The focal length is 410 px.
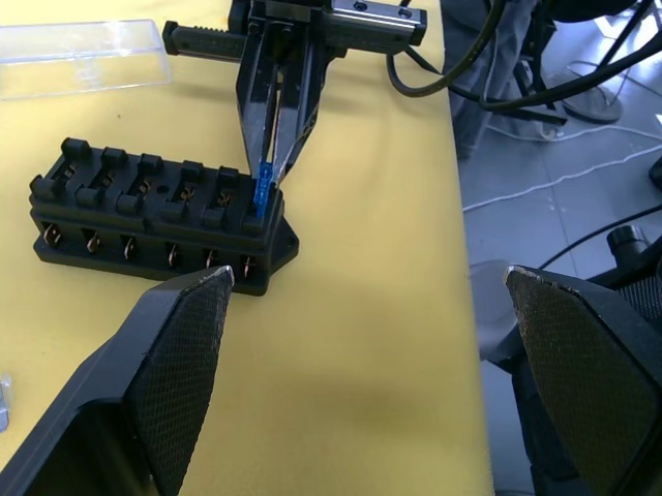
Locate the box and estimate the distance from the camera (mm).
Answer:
[156, 217], 153 mm

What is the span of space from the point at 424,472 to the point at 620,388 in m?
0.10

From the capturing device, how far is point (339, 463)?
0.459ft

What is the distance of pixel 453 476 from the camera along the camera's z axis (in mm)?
143

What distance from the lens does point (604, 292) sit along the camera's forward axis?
0.08 m

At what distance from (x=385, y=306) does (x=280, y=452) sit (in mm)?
75

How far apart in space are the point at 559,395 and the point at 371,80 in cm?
26.8

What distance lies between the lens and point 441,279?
198 millimetres

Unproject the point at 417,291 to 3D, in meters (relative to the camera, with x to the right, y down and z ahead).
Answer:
(0.040, 0.022, 0.191)

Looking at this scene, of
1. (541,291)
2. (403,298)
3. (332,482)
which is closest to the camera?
(541,291)

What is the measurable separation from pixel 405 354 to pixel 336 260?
0.05 m

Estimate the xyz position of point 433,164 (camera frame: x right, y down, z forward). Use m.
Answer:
(0.062, -0.050, 0.252)

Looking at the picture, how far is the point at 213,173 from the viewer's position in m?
0.16

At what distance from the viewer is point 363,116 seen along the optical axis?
271 millimetres

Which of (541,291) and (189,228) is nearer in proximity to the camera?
(541,291)

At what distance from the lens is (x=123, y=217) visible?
0.15 meters

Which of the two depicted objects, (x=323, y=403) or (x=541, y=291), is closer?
(x=541, y=291)

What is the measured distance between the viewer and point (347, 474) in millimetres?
138
